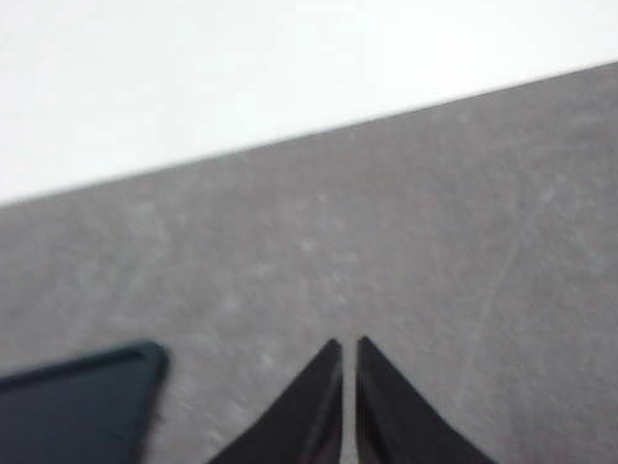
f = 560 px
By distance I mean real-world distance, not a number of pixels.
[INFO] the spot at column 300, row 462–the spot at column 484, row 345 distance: 289 mm
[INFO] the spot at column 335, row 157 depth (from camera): 649 mm
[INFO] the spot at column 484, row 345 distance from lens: 342 mm
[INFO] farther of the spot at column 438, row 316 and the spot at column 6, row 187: the spot at column 6, row 187
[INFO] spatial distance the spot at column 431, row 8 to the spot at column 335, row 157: 203 mm
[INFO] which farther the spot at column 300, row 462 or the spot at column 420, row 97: the spot at column 420, row 97
